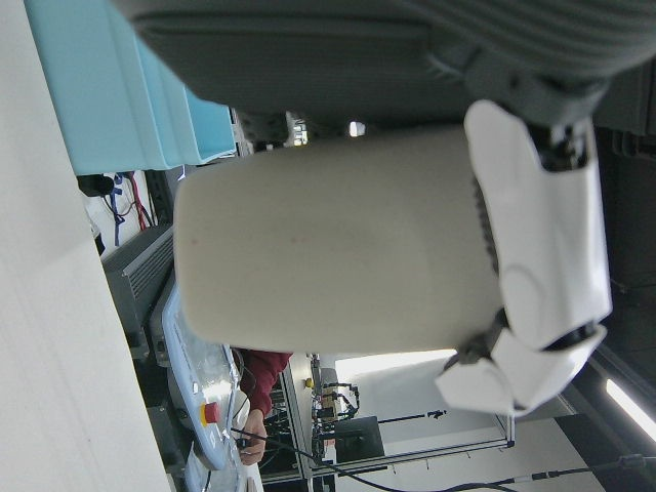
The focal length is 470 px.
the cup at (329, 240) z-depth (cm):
11
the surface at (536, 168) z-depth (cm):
7
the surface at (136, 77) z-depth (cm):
43
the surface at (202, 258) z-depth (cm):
11
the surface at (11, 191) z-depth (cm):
36
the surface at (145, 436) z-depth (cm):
52
